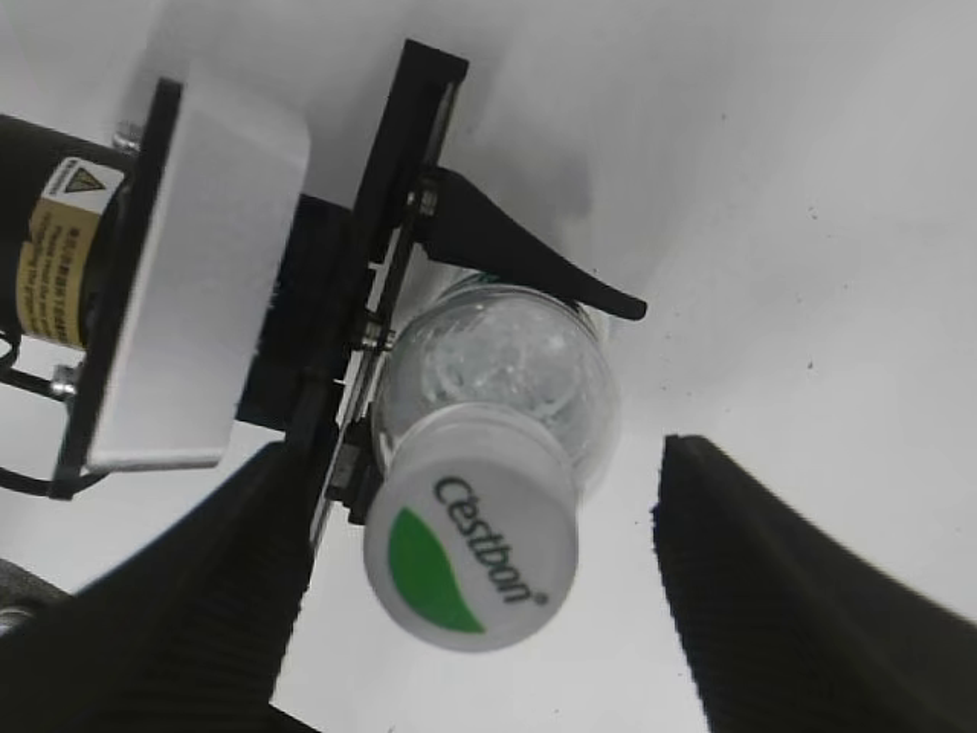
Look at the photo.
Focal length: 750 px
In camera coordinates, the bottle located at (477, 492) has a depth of 4.2 inches.
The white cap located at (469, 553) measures 1.2 inches across.
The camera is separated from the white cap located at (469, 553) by 4.3 inches.
